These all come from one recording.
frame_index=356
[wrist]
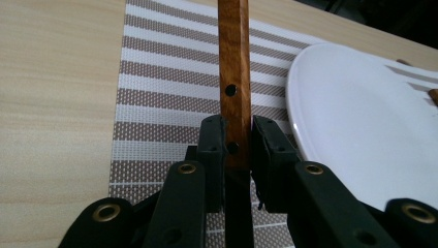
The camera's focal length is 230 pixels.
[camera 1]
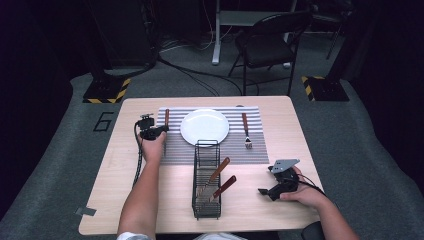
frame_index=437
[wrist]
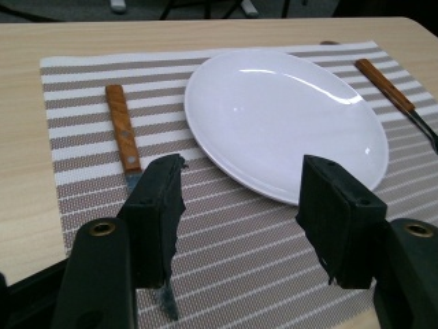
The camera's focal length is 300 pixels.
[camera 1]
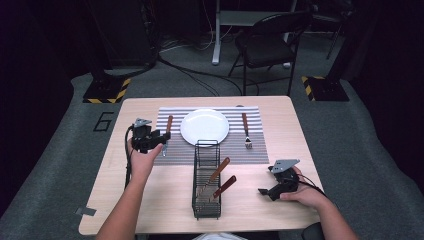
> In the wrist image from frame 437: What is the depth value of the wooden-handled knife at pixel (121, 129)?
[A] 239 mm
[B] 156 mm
[A]
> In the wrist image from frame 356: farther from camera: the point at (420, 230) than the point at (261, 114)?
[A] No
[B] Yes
[A]
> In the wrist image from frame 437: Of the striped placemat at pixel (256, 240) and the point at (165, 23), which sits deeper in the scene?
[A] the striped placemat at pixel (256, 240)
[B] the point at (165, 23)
[B]
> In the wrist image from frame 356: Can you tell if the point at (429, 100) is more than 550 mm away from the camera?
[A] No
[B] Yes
[A]
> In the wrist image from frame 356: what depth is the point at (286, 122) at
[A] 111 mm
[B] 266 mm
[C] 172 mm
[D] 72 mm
[C]
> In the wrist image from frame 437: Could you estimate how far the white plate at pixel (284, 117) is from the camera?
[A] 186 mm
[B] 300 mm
[B]
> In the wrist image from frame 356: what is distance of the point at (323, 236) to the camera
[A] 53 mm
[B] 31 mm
[A]
